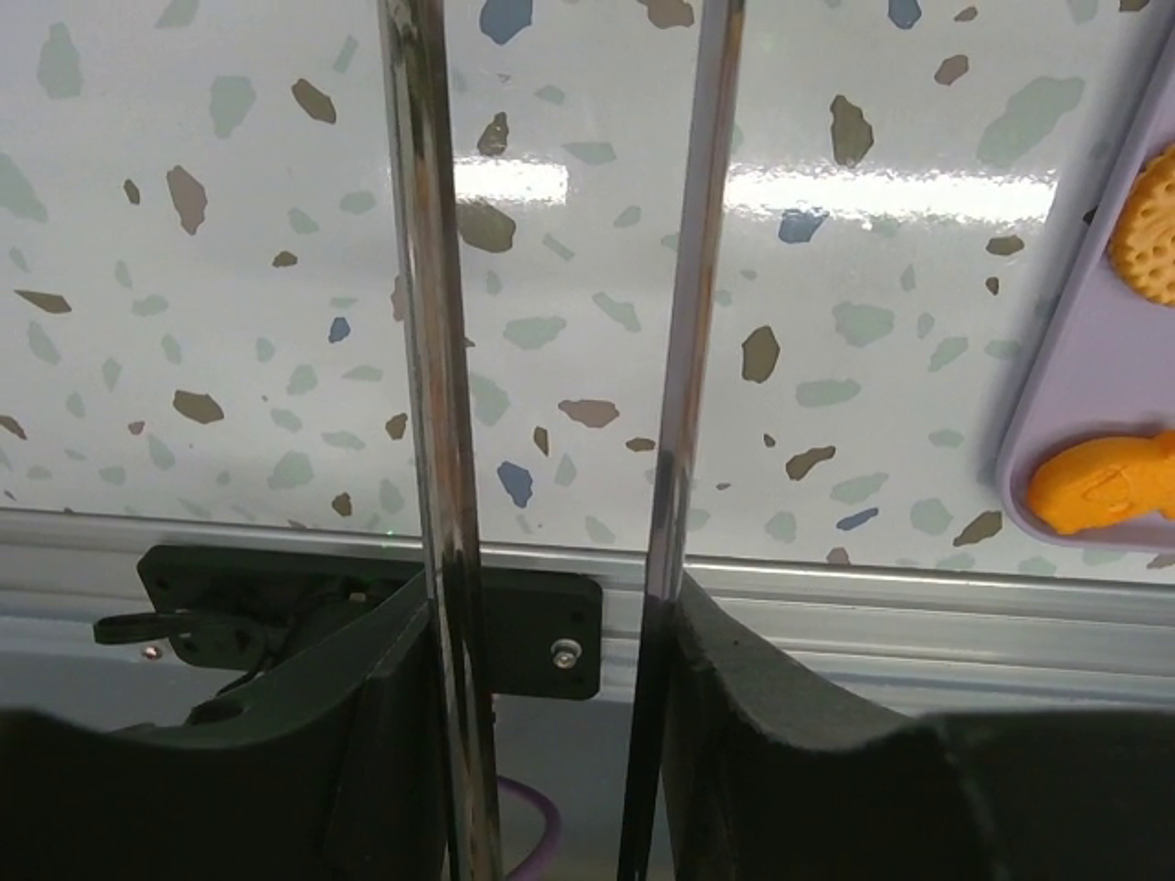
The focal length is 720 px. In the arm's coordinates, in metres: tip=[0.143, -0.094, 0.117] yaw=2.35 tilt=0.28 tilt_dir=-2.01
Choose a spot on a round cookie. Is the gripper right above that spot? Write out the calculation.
Round cookie: pixel (1144, 234)
Where the gripper would land: (603, 344)
Error right in the picture ≈ 0.147 m
Error up in the picture ≈ 0.048 m
Picture right, in the arm's axes = (cos(yaw), sin(yaw)) = (cos(2.35), sin(2.35)) = (-0.703, 0.711)
Picture up, in the arm's axes = (-sin(yaw), cos(yaw)) = (-0.711, -0.703)
Move = error right × picture right + error up × picture up = 0.147 × (-0.703, 0.711) + 0.048 × (-0.711, -0.703) = (-0.137, 0.071) m
New position = tip + move = (0.143, -0.094) + (-0.137, 0.071) = (0.006, -0.023) m
Length of the move = √((-0.137)² + 0.071²) = 0.154 m
Lined up (within 0.02 m)? 0.154 ≥ 0.02, so no
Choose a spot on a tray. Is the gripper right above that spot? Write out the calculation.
Tray: pixel (1104, 371)
Where the gripper would land: (603, 344)
Error right in the picture ≈ 0.160 m
Error up in the picture ≈ 0.001 m
Picture right, in the arm's axes = (cos(yaw), sin(yaw)) = (cos(2.35), sin(2.35)) = (-0.703, 0.711)
Picture up, in the arm's axes = (-sin(yaw), cos(yaw)) = (-0.711, -0.703)
Move = error right × picture right + error up × picture up = 0.160 × (-0.703, 0.711) + 0.001 × (-0.711, -0.703) = (-0.113, 0.113) m
New position = tip + move = (0.143, -0.094) + (-0.113, 0.113) = (0.030, 0.019) m
Length of the move = √((-0.113)² + 0.113²) = 0.160 m
Lined up (within 0.02 m)? 0.160 ≥ 0.02, so no
